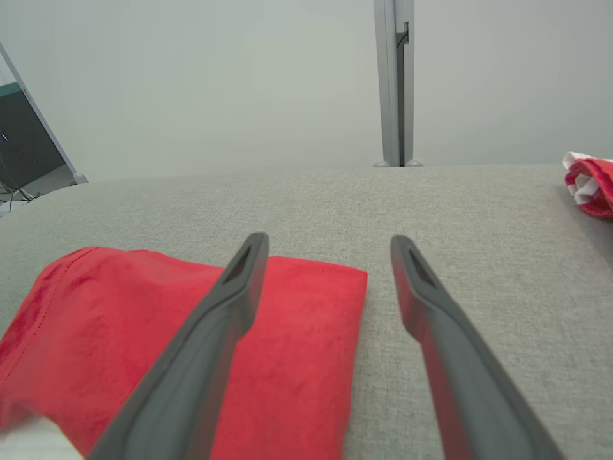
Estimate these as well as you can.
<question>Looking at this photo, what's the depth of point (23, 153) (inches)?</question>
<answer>69.7 in</answer>
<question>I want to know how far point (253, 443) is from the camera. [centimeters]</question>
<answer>13.0 cm</answer>
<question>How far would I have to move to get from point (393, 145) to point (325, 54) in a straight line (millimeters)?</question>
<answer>227 mm</answer>
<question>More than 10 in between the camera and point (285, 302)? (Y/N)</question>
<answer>N</answer>
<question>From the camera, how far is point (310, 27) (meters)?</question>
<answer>0.580 m</answer>
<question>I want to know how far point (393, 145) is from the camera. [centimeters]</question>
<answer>65.9 cm</answer>
